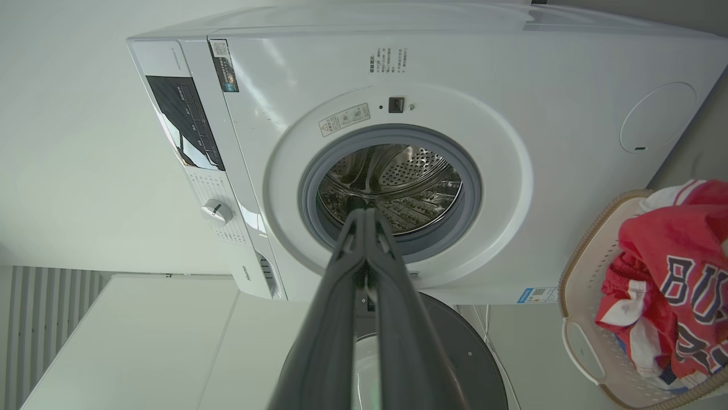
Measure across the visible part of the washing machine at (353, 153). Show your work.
True span ≈ 80.7 cm
Edge pixels: (174, 153), (669, 153)
Apparent span = 669 − 174 = 495 px
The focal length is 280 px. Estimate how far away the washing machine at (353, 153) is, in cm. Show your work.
Distance = focal length × true span ÷ apparent span = 280 × 80.7 ÷ 495 = 45.6 cm
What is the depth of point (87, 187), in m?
1.22
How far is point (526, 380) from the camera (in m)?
0.93
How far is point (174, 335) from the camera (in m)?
1.22
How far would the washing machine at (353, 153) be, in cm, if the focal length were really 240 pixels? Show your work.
Distance = focal length × true span ÷ apparent span = 240 × 80.7 ÷ 495 = 39.1 cm
